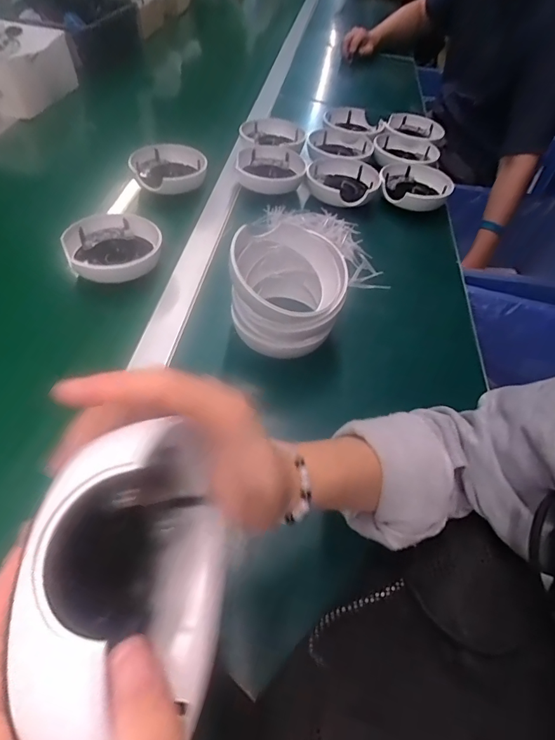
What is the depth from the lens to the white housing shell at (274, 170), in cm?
71.1
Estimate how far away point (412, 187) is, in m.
0.700
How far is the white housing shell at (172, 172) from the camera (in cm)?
68.9
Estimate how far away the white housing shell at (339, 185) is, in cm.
71.2
